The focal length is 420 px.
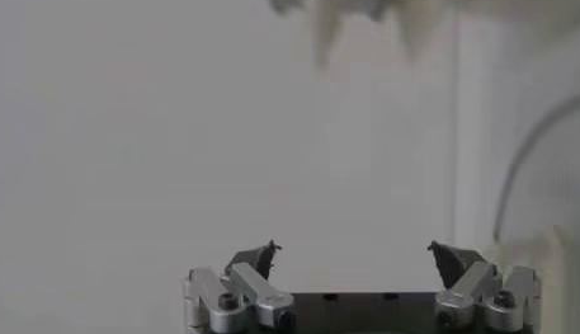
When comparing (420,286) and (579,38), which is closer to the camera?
(579,38)

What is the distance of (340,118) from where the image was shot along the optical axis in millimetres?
514

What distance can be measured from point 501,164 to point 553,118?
0.092m

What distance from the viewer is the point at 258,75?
509 mm

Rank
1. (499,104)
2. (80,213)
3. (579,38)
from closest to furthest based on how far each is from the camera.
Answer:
(579,38) → (499,104) → (80,213)

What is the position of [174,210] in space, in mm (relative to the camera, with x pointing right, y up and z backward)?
(-133, -50, -502)

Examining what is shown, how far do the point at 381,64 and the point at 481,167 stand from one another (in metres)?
0.183

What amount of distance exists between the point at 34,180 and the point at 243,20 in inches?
11.70

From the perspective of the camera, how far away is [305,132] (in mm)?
513

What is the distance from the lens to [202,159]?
505mm

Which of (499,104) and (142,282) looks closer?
(499,104)

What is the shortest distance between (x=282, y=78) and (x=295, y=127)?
0.204 ft

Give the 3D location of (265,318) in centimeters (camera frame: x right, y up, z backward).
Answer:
(-0.8, -5.3, -15.0)

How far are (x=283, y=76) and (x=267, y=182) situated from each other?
0.425 feet

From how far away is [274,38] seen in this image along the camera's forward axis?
50.9 cm

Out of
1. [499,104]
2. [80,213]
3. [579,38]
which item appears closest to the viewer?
[579,38]

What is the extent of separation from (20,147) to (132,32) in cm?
17.8

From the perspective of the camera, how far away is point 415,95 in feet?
1.690

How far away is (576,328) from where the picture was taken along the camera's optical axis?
0.753ft

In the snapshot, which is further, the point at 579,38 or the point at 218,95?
the point at 218,95

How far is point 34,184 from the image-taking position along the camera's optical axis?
0.493 m

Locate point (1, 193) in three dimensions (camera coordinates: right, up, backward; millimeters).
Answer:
(-315, -29, -490)

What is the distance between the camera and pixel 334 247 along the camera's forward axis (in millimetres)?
515
